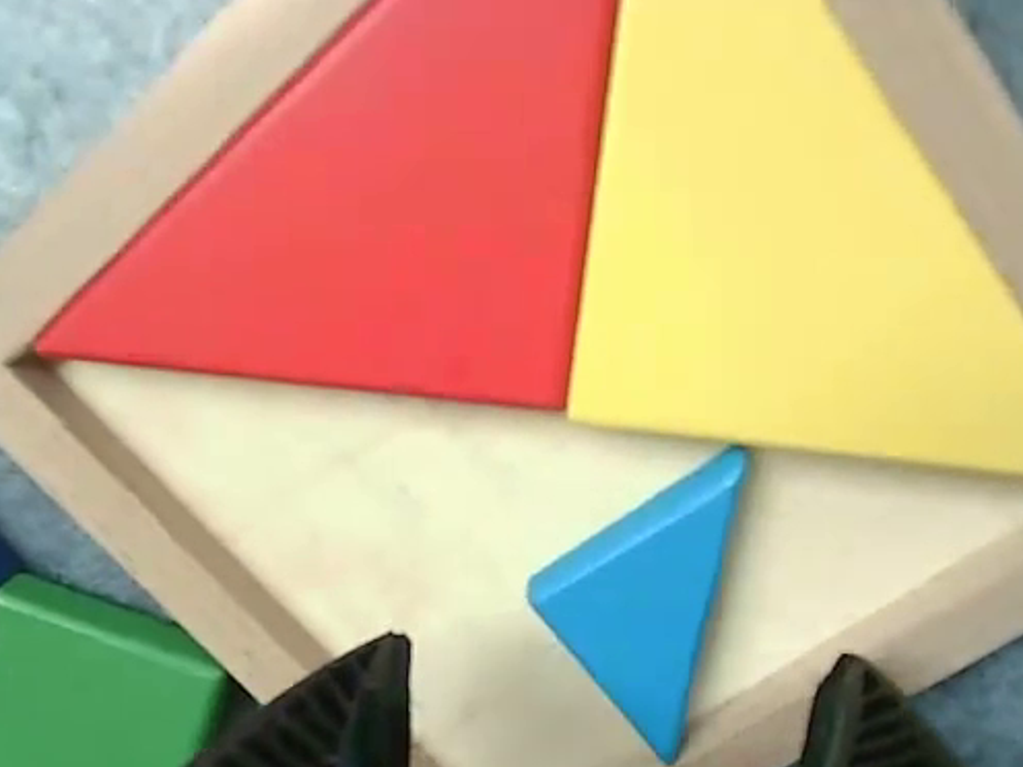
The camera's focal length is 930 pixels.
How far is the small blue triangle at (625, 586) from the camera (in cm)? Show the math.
Real size ~ 2.2 cm
Endpoints: (547, 567), (713, 608)
Size in the image = sqrt((713 - 547)**2 + (608 - 567)**2) = 171 px
Distance = focal length * real size / size in the image = 930 * 2.2 / 171 = 12.0 cm
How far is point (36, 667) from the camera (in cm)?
13.7
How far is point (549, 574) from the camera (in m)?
0.126
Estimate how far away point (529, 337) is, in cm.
11.0
